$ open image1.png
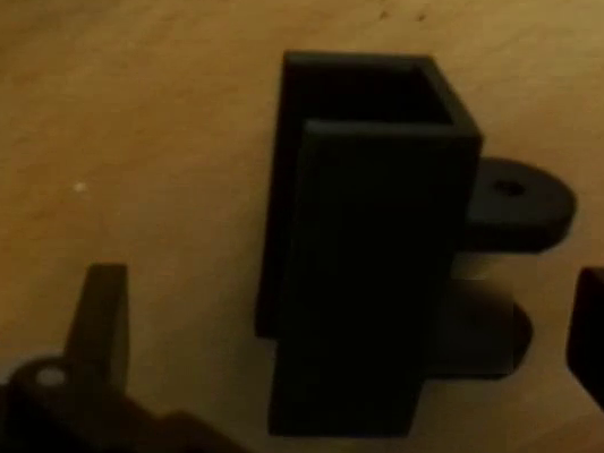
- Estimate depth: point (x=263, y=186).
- 18.8 cm
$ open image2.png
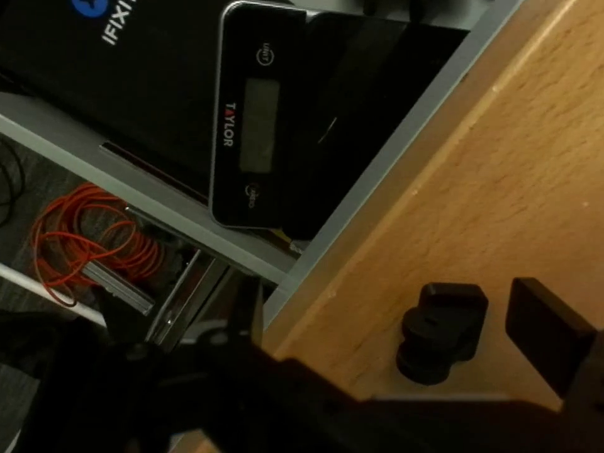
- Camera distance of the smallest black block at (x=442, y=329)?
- 20.0 cm
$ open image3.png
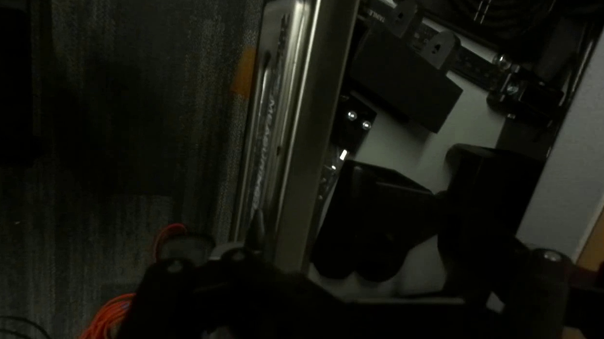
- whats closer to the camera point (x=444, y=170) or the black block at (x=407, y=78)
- the black block at (x=407, y=78)
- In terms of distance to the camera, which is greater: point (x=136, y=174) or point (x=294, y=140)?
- point (x=136, y=174)
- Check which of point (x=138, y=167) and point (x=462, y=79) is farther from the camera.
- point (x=138, y=167)
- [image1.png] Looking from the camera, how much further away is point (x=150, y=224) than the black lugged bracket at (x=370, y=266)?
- 3.7 cm
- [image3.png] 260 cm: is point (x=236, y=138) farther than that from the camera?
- no
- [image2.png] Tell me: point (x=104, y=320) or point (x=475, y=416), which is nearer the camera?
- point (x=475, y=416)
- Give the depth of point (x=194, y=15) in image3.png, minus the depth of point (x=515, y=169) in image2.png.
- 71.2 cm
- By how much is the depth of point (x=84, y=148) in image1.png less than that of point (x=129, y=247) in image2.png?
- 108.3 cm
